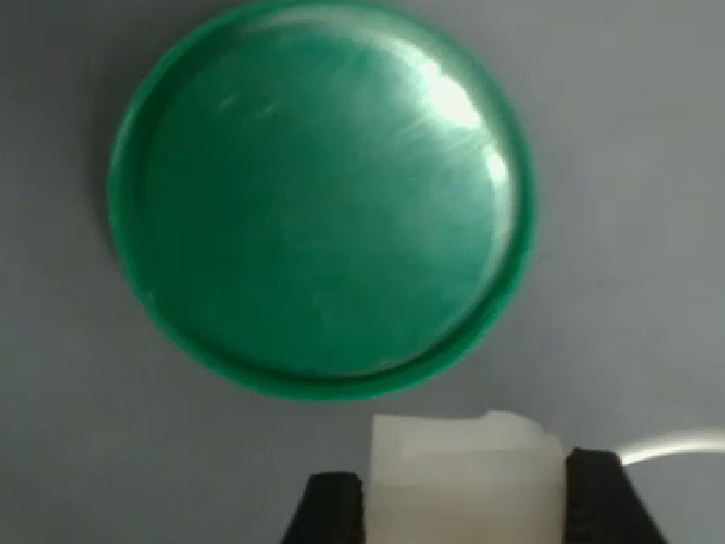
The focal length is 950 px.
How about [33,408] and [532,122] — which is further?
[33,408]

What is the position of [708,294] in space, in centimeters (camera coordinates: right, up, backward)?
(7.5, -0.5, -20.3)

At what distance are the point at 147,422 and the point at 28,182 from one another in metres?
0.058

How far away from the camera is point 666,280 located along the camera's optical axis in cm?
20.2

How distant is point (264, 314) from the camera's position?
7.90 inches

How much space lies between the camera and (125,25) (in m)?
0.184

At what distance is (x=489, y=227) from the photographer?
194 mm

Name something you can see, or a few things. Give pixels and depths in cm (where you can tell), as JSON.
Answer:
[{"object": "green lid", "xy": [321, 189], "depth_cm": 19.1}, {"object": "white terminal", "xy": [466, 522]}]

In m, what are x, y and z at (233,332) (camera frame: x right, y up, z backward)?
(-0.027, -0.013, -0.202)

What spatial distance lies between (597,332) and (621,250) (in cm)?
1.9

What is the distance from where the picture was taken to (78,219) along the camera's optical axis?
199 millimetres

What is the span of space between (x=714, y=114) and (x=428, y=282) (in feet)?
0.220

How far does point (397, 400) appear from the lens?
8.39 inches

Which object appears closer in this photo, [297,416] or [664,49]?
[664,49]

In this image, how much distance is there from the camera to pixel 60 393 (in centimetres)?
21.3

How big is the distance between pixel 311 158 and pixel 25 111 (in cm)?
5.6

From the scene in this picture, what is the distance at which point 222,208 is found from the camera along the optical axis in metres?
0.193

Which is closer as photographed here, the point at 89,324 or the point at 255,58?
the point at 255,58
